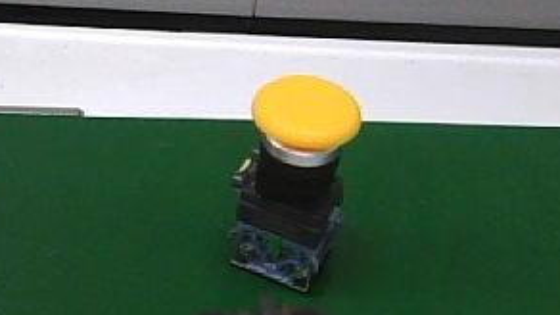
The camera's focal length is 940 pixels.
How far should the jaws open to grab the yellow button?
1.4 inches
Report the depth value at the yellow button.
12.4 inches
